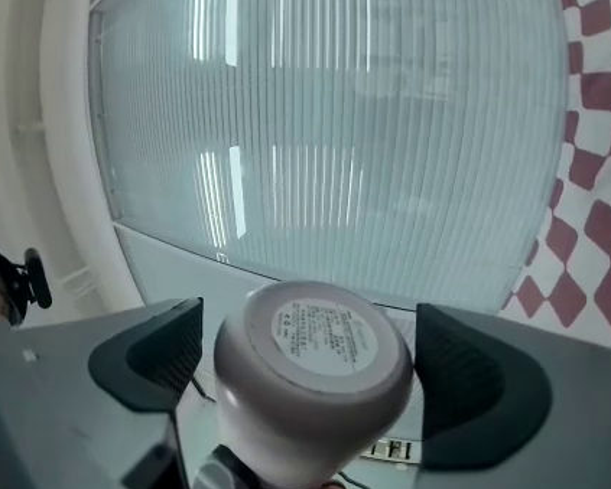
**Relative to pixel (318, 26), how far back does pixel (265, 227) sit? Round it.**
0.31 metres.

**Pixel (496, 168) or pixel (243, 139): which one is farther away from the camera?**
Pixel (243, 139).

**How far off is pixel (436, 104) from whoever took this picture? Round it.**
0.33 metres.

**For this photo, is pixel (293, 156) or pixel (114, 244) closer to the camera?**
Pixel (293, 156).

